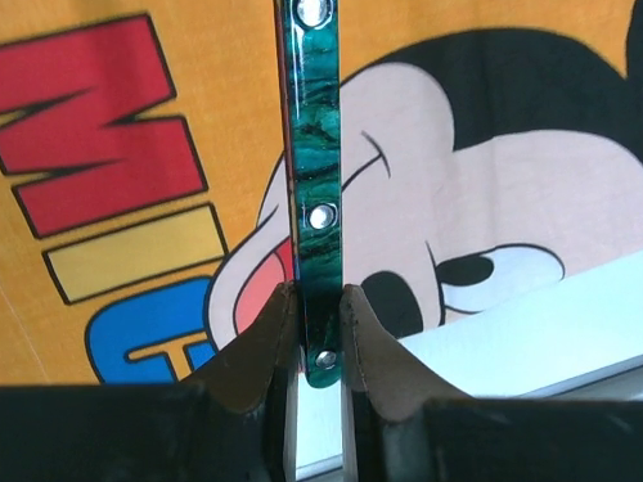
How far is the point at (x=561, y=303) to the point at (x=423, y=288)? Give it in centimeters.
9.2 centimeters.
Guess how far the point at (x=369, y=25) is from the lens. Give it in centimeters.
21.6 centimeters.
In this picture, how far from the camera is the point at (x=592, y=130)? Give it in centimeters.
26.1 centimeters.
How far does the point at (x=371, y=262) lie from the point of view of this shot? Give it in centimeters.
25.1 centimeters.
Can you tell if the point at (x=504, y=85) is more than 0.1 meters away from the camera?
Yes.
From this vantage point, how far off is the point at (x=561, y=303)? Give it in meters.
0.292 meters.
